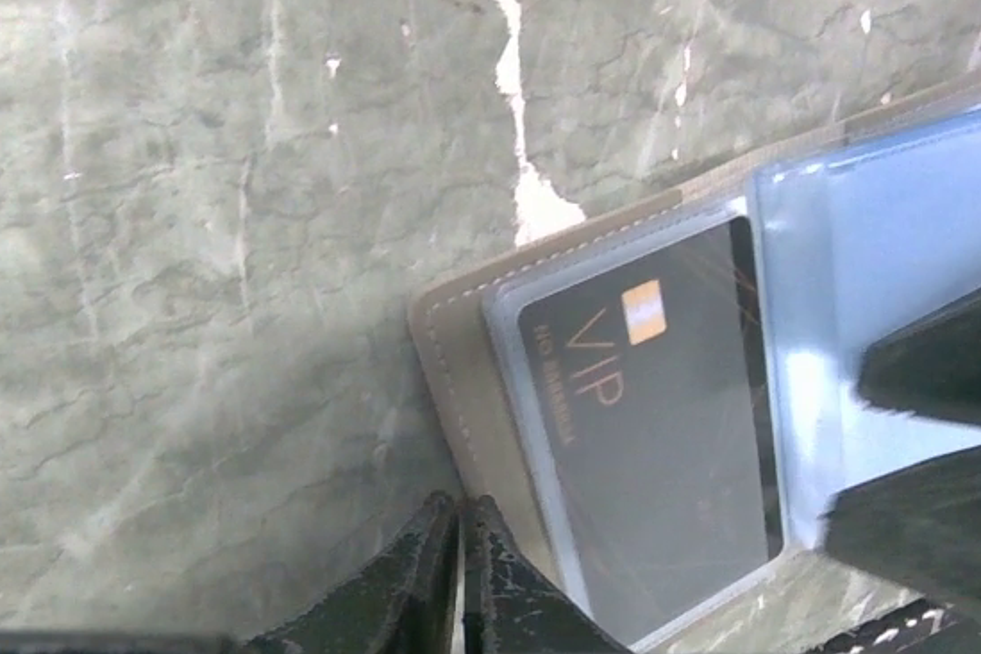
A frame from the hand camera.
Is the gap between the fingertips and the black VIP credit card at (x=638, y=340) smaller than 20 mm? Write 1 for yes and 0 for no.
0
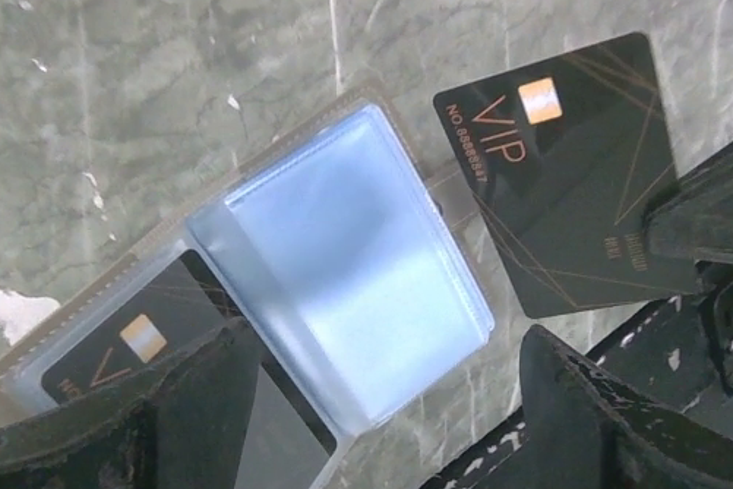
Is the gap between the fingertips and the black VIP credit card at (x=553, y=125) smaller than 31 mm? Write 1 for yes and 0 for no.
0
